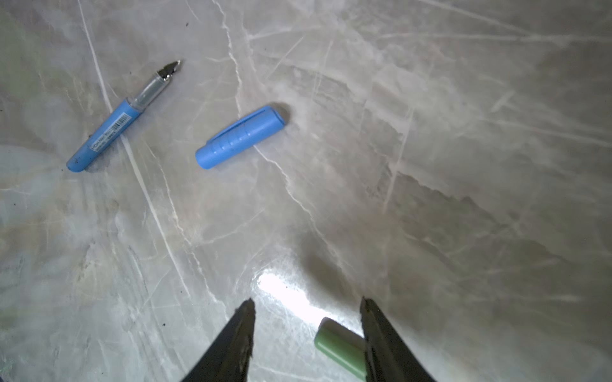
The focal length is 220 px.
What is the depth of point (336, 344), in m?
0.114
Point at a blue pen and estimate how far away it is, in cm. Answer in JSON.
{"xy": [132, 106], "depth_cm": 15.0}
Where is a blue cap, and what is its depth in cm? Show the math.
Pixel: (253, 128)
Edge pixels: (196, 161), (278, 114)
Apparent size = sqrt((278 - 196)^2 + (161 - 114)^2) = 95 px
Real size: about 5.7 cm
Distance from the camera = focal length * real size / apparent size = 220 * 5.7 / 95 = 13.2 cm
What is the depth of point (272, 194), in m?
0.130
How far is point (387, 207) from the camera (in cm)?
11.2
